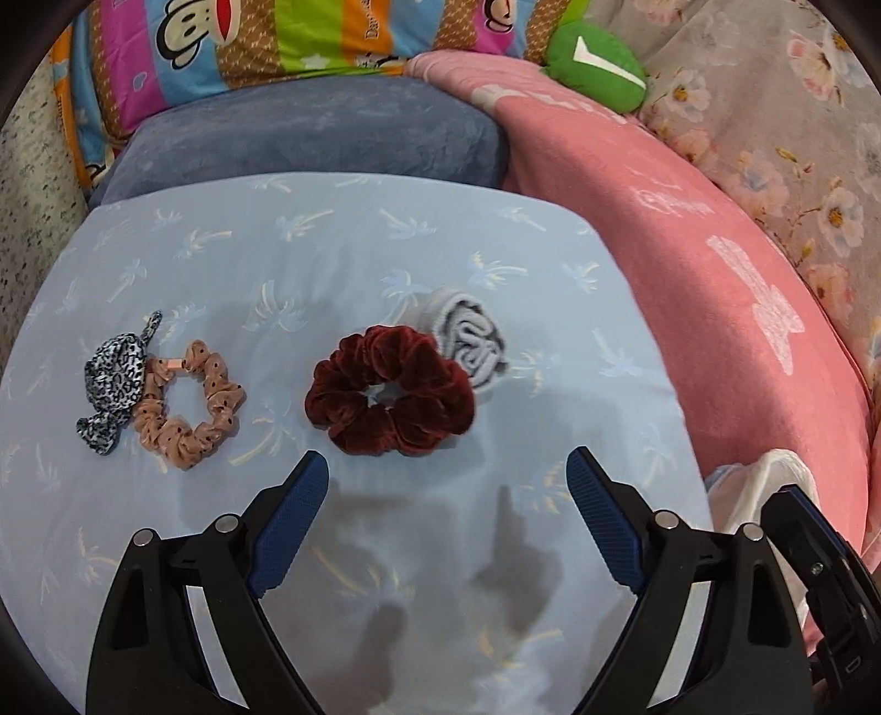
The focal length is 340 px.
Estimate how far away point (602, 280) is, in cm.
29.4
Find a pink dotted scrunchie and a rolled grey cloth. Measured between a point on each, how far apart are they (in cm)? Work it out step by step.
Pink dotted scrunchie: pixel (190, 405), depth ≈ 15.4 cm
Rolled grey cloth: pixel (471, 344), depth ≈ 16.1 cm
Gap across the image ≈ 16.4 cm
Depth gap = 16.1 - 15.4 = 0.7 cm
Straight-line distance = √(gap across the image² + depth gap²) = √(16.4² + 0.7²) = 16.4 cm
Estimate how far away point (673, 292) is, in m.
0.34
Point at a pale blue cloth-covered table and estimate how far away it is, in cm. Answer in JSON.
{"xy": [386, 237], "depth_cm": 25.6}
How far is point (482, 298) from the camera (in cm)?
24.3
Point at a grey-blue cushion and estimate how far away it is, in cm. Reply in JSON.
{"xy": [309, 138], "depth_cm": 38.0}
